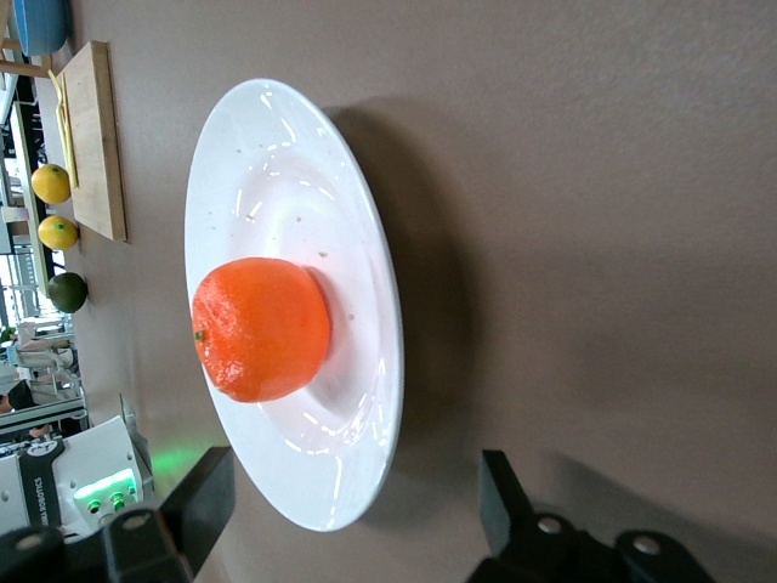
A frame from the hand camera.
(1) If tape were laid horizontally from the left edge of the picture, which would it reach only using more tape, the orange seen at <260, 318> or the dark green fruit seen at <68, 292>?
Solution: the orange
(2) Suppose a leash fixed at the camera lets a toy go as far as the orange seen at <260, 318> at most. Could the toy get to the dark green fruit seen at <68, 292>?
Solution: no
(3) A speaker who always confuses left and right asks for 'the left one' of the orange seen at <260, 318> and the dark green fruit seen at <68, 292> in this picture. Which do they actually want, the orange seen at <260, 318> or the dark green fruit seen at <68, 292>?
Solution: the orange
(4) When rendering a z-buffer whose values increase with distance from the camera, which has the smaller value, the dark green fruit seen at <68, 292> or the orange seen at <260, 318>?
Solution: the orange
